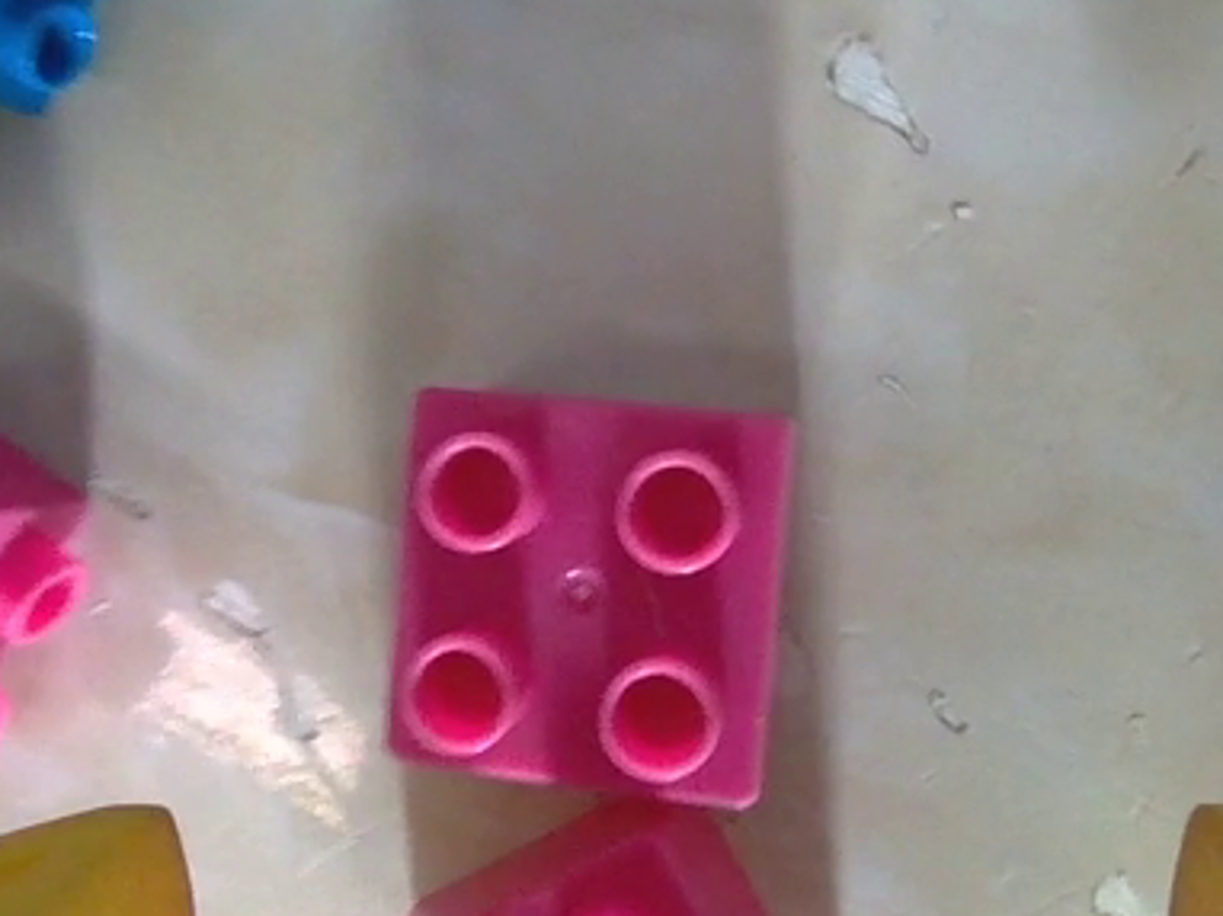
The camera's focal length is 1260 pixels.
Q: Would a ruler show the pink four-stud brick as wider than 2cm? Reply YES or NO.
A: YES.
